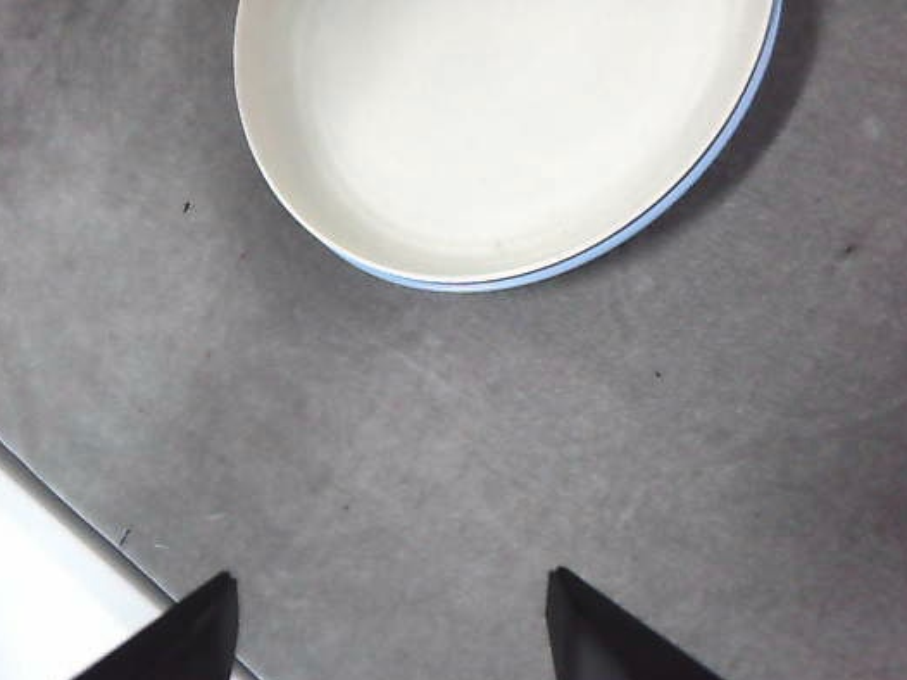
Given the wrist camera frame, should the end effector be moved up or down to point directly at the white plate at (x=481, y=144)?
up

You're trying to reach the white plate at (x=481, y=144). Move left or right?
right

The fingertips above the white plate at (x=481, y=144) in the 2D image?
no

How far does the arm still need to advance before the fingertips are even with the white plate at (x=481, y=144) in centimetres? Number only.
22.5

